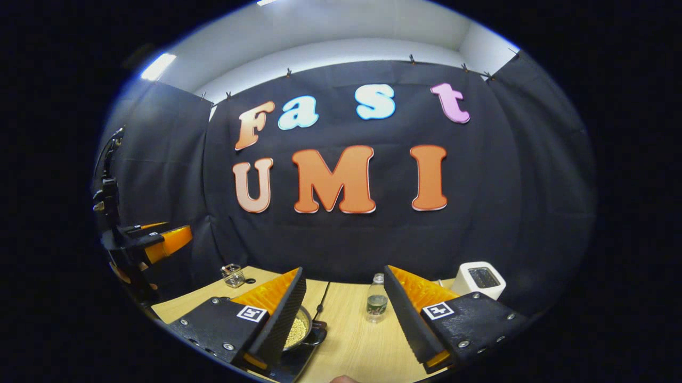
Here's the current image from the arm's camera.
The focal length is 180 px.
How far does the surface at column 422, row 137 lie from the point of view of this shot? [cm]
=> About 57.9 centimetres.
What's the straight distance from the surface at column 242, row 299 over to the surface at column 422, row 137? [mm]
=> About 739 millimetres.
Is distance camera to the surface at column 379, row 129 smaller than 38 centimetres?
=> Nope.
